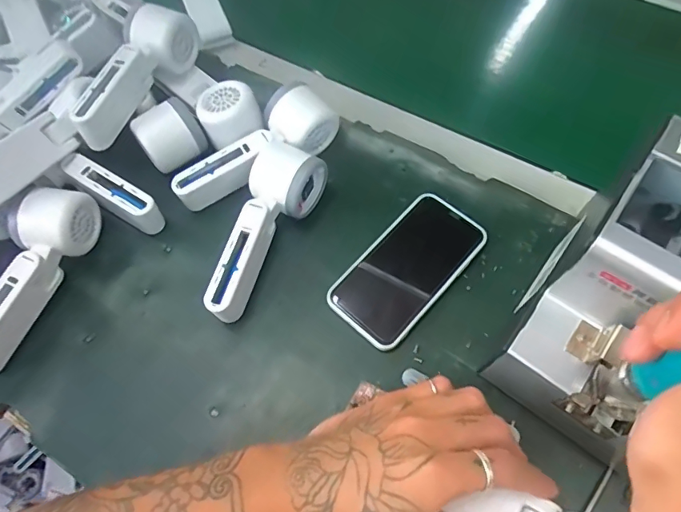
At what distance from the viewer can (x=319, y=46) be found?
0.598 m

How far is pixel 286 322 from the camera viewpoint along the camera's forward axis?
398 millimetres

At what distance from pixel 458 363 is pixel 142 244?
0.301 meters

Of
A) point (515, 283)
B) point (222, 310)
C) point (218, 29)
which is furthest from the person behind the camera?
point (218, 29)

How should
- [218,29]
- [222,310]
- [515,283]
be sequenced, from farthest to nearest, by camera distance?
[218,29] > [515,283] > [222,310]

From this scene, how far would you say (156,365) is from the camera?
1.269 ft

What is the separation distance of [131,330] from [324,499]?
0.225 m

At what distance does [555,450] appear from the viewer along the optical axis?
0.352 meters

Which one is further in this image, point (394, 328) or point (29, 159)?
point (29, 159)

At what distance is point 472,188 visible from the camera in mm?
448

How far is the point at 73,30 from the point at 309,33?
267mm

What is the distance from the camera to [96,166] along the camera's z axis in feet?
1.379

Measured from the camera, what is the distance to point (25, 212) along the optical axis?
38.5 centimetres

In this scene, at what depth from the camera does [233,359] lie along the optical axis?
388 mm

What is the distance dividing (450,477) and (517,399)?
0.423 ft

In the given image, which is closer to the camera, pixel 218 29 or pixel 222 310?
pixel 222 310

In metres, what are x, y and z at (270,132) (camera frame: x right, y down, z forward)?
(-0.066, -0.115, 0.436)

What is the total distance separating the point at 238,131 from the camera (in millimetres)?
442

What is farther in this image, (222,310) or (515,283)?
(515,283)

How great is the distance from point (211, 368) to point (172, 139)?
8.53 inches

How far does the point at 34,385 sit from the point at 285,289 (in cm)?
21.6

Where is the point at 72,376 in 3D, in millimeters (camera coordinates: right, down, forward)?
(-219, 99, 380)

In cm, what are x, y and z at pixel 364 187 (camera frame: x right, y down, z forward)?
(2.3, -6.6, 45.0)
